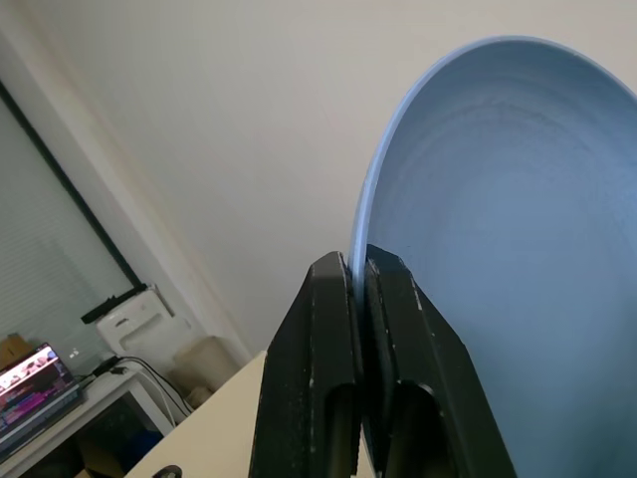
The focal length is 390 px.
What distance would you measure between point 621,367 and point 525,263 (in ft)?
0.188

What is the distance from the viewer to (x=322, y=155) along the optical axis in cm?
80.8

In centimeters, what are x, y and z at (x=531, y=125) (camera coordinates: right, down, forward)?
(8.4, -4.3, 15.0)

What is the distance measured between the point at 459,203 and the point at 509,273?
33 millimetres

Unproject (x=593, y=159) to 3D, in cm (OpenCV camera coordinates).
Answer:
(11.8, -3.3, 16.3)

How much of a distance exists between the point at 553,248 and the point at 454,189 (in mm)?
54

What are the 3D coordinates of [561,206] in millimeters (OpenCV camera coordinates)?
(100, -13, 157)

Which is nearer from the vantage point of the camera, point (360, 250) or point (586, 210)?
point (360, 250)

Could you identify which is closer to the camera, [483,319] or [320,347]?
[320,347]

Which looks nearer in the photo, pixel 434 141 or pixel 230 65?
pixel 434 141

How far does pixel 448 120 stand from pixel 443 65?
1.9 cm

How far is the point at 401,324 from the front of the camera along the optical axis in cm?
6.8

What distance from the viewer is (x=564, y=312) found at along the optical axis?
5.86 inches

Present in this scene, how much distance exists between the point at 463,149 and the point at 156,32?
97.2 cm

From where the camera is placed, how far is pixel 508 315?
0.449 feet

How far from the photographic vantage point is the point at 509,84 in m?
0.139

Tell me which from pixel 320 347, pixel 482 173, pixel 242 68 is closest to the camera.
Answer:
pixel 320 347

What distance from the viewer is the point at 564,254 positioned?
155 mm

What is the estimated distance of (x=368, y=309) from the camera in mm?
77

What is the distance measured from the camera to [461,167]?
135 millimetres

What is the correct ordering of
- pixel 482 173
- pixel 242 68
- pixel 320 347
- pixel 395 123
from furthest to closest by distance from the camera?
pixel 242 68, pixel 482 173, pixel 395 123, pixel 320 347

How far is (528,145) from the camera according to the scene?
150 mm
